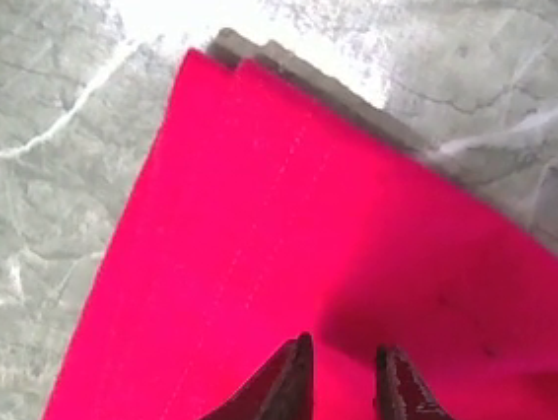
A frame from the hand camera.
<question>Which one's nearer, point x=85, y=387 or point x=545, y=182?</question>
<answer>point x=545, y=182</answer>
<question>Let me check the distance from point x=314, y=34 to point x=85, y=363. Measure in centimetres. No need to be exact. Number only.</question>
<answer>10</answer>
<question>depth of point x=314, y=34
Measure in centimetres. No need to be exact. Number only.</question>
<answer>15</answer>
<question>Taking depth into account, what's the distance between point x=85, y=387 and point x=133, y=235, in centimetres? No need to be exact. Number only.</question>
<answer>5</answer>
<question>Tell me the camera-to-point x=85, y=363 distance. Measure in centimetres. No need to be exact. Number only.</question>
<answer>19</answer>
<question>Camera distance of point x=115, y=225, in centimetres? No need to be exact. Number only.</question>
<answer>18</answer>
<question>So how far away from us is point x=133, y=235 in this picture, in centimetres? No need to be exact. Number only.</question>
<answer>17</answer>
